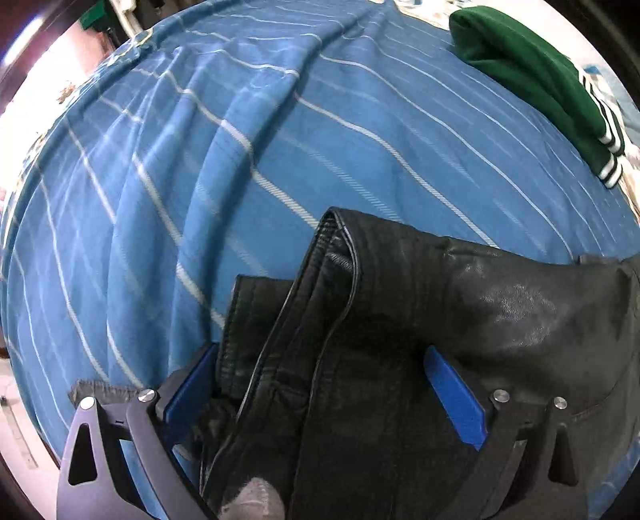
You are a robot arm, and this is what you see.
Which one is deeper in the image, point (x=379, y=194) or point (x=341, y=261)?
=> point (x=379, y=194)
Distance of the blue striped bedspread near (x=199, y=159) from camera < 0.3 metres? Yes or no?
=> yes
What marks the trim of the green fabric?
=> Black and white stripes
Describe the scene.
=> A wide-angle view looks down on a bed with a blue, white-striped cover. A black leather-look garment lies in front, near two dark gripper fingers with blue pads. A folded green item with striped trim sits at the upper right.
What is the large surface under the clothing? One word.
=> Bed
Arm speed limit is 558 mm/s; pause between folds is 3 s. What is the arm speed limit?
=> 558 mm/s
whether point (x=235, y=234) is farther from the viewer than point (x=291, y=377)
Yes or no?
=> yes
